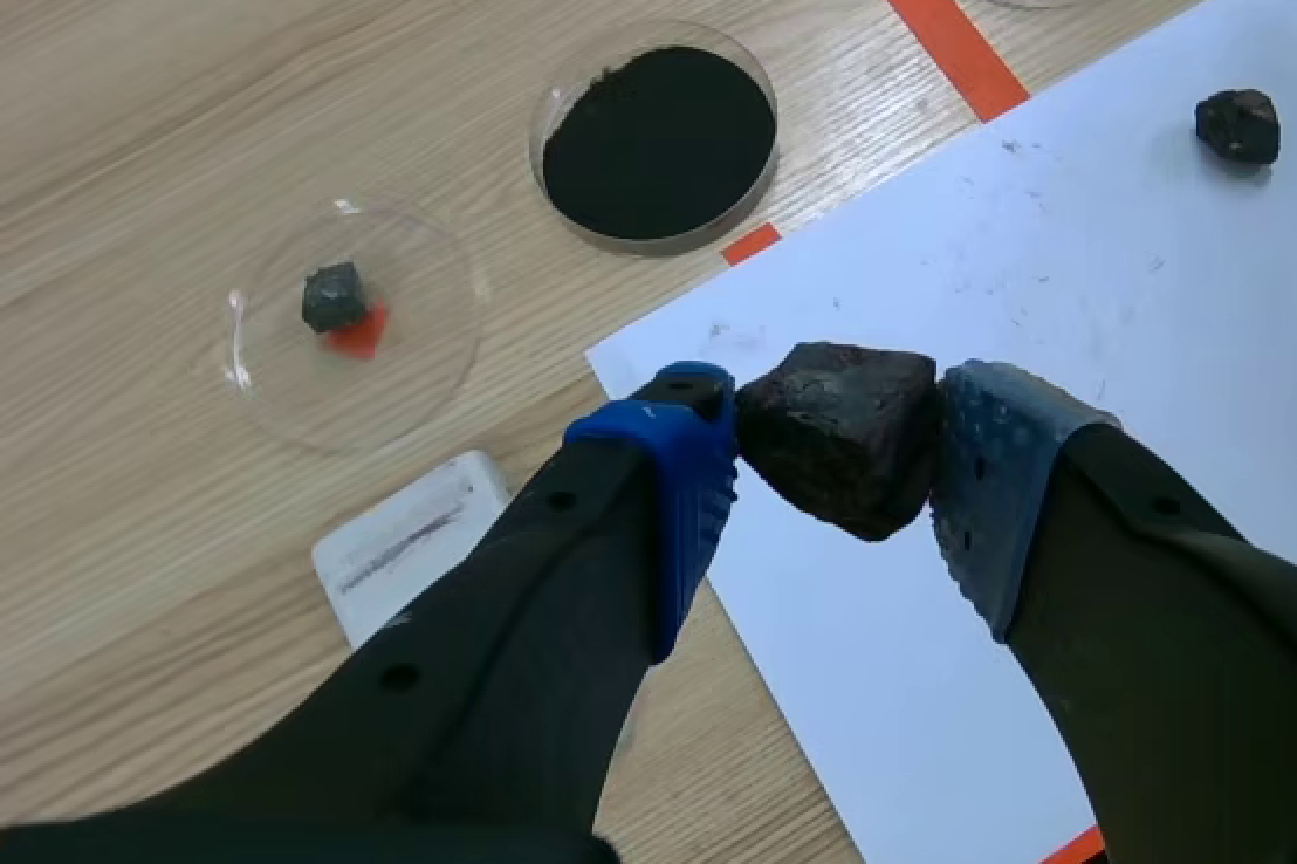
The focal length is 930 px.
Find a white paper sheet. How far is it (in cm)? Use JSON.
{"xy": [1281, 324], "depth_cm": 29.1}
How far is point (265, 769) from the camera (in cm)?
6.9
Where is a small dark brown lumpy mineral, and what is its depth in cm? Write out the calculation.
Pixel: (1234, 120)
Edges: (1237, 90), (1237, 160)
Apparent span = 160 − 90 = 70 px
True span ≈ 2.2 cm
Depth = focal length × true span / apparent span = 930 × 2.2 / 70 = 29.2 cm
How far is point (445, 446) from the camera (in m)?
0.30
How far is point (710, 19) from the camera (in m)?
0.34
